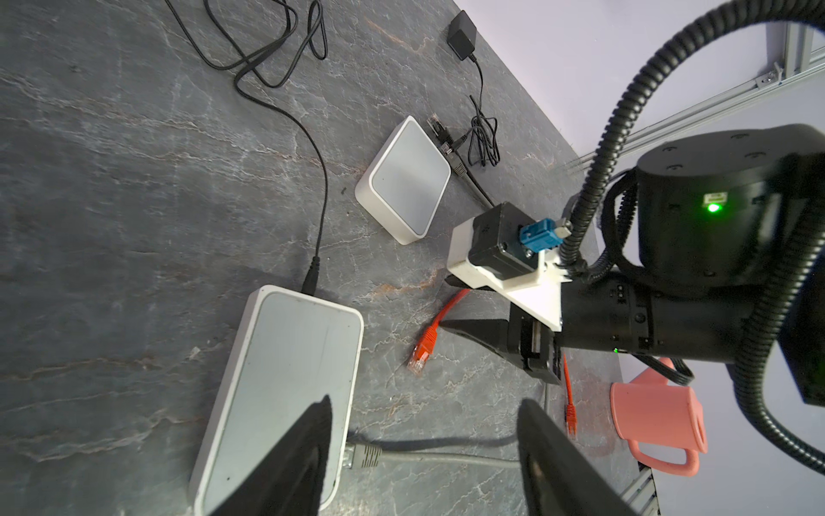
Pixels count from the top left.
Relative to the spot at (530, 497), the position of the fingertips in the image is higher.
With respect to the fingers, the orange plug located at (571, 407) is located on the right.
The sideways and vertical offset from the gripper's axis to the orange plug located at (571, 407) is 22 cm right and 28 cm down.
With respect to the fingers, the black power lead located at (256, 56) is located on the left.
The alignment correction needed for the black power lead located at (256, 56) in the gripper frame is 12 cm left and 11 cm up.
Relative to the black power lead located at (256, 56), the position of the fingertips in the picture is lower.
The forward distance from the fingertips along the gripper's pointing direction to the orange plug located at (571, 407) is 21 cm.
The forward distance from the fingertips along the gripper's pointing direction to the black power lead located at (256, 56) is 19 cm.
